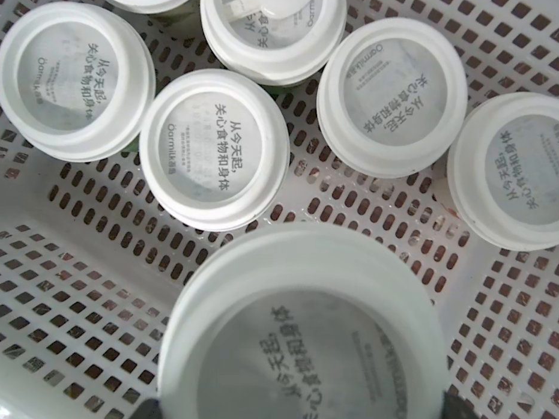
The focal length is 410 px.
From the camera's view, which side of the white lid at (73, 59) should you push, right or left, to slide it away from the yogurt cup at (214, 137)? right
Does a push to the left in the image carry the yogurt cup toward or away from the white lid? toward
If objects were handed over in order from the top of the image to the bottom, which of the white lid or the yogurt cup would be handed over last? the yogurt cup
